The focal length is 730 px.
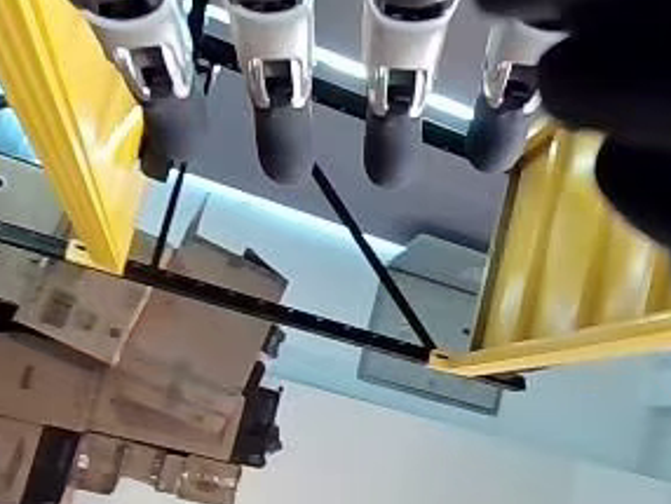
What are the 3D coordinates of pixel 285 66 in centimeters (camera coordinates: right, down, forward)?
(-1.0, -3.7, 16.0)

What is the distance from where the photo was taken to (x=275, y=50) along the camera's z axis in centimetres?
14.8

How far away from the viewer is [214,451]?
216.7 centimetres

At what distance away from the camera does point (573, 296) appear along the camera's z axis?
3.523 feet

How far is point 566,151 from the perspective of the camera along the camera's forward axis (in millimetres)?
1233

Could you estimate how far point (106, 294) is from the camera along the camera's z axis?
1.813 m

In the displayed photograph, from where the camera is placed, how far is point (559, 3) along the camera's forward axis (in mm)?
74

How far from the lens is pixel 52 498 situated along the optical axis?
2.058 meters

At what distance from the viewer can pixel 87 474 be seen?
2180 millimetres

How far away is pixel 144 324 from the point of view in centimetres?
188.1
